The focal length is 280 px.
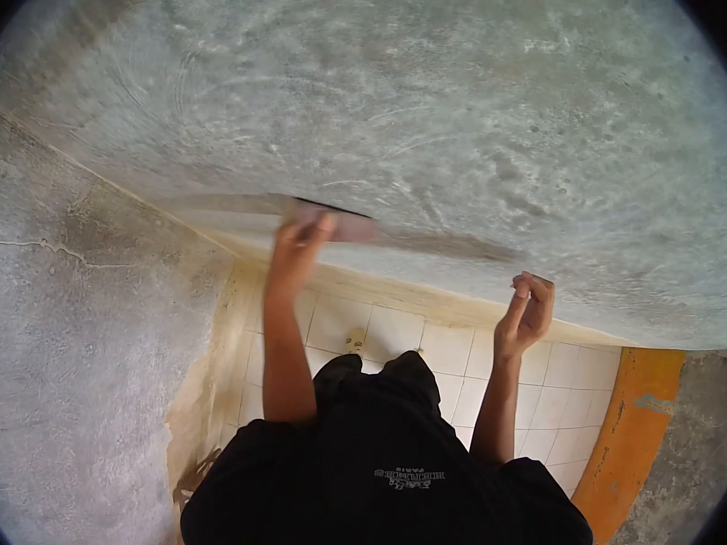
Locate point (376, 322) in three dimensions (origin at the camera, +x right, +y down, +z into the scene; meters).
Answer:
(0.069, 0.267, 1.488)

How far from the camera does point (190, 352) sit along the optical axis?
3.061 ft

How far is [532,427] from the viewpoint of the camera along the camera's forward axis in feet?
4.493

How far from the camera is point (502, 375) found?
0.347m

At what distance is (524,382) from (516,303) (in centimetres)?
152.2

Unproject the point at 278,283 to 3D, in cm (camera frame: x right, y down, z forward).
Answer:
(-10.9, 1.4, 35.1)

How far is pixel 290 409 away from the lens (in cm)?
38.6

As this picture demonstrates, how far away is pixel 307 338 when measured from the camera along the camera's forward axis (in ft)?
4.732

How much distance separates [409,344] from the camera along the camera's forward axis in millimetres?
1480

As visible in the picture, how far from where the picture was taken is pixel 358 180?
257 millimetres

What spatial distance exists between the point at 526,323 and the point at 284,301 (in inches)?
12.52

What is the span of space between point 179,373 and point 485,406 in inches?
41.28

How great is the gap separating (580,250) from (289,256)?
13.69 inches

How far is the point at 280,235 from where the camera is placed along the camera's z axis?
1.130ft

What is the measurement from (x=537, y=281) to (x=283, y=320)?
324mm

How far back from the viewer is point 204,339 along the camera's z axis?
1.036 meters

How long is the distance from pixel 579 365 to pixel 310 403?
197.5 cm

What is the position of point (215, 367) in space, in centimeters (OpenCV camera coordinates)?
(-73.7, 47.2, 119.5)
